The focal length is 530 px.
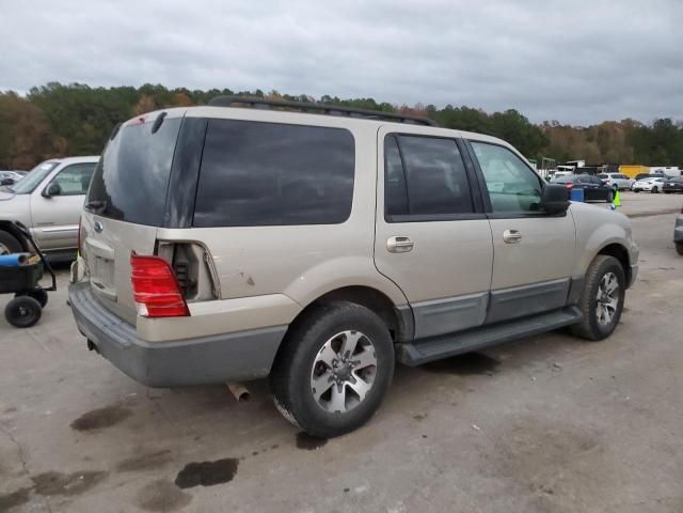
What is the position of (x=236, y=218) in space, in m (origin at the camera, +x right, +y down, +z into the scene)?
(-0.56, -0.20, 2.81)

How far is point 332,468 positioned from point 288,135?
1896 millimetres

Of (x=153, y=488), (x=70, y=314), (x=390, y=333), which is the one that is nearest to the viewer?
(x=153, y=488)

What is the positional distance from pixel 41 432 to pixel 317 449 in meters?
1.76

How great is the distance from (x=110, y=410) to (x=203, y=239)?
173 cm

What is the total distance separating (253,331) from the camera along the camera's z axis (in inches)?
113

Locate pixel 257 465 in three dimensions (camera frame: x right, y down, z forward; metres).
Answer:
(-0.47, 1.17, 2.98)

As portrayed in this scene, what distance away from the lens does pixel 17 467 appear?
2957 millimetres

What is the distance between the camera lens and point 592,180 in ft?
112

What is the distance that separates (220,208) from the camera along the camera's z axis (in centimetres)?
278

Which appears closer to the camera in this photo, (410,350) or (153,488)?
(153,488)

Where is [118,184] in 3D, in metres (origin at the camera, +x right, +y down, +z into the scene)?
(-1.33, -0.43, 3.18)

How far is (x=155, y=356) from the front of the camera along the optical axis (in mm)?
2670

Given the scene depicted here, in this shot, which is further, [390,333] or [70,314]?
[70,314]

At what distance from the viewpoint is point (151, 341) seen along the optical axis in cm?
268

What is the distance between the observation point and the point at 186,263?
108 inches

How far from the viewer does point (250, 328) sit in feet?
9.35

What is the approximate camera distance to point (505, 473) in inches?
114

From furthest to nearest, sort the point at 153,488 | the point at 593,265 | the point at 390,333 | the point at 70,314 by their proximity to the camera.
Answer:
the point at 70,314 > the point at 593,265 > the point at 390,333 > the point at 153,488

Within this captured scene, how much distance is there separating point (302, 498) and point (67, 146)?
77.2 metres

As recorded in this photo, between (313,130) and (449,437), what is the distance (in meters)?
2.05

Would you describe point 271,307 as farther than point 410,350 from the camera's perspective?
No

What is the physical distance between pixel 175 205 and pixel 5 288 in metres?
3.71
